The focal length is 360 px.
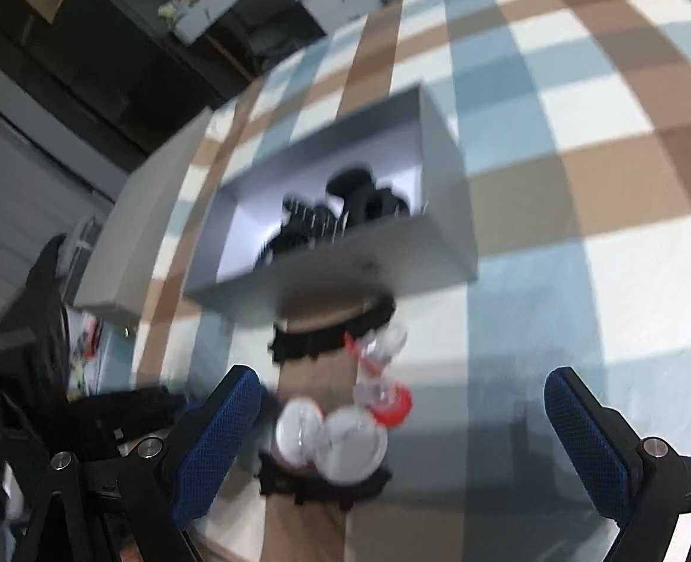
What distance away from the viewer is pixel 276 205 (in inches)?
11.35

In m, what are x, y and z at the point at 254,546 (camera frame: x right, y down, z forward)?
(-0.068, 0.173, 0.188)

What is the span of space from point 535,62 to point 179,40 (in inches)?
76.01

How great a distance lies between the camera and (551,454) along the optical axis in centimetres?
12.1

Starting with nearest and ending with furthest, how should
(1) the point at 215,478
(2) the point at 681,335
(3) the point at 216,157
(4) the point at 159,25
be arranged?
(1) the point at 215,478, (2) the point at 681,335, (3) the point at 216,157, (4) the point at 159,25

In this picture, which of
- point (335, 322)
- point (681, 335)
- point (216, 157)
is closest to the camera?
point (681, 335)

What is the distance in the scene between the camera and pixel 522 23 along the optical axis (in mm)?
246

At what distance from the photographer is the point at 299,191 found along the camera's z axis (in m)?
0.271

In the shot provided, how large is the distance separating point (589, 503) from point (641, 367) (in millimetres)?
61

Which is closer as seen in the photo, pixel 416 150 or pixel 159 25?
pixel 416 150

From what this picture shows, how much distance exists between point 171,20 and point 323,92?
168.3 centimetres

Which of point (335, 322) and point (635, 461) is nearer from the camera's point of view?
point (635, 461)

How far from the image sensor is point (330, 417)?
7.51 inches

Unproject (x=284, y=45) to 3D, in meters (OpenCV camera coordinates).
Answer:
(-0.357, -1.175, 1.551)

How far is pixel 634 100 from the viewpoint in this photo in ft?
0.502

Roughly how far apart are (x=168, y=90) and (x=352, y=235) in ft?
6.908

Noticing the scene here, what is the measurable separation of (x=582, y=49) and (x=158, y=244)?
536 mm

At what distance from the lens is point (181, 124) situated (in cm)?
193.1

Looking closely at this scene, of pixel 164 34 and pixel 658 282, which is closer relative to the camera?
pixel 658 282

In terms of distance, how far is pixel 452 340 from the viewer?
0.173m

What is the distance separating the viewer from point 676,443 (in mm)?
88

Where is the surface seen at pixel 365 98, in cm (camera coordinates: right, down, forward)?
(1.5, -17.9, 32.9)

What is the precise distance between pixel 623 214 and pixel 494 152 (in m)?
0.094
